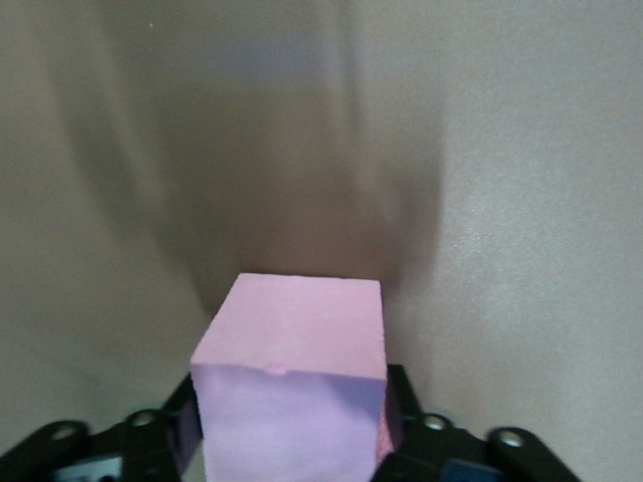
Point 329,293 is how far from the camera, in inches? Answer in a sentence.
The distance from the camera to point 329,293 is 6.3 in.

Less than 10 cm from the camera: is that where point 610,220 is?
No

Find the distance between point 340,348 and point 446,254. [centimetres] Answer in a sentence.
The distance from point 340,348 to point 446,254 is 5.9 cm.

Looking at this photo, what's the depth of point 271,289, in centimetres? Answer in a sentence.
Seen from the camera, point 271,289 lies at a depth of 16.1 cm.

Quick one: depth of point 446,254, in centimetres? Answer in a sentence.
Looking through the camera, point 446,254 is about 15.5 cm away.

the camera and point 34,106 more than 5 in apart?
Yes

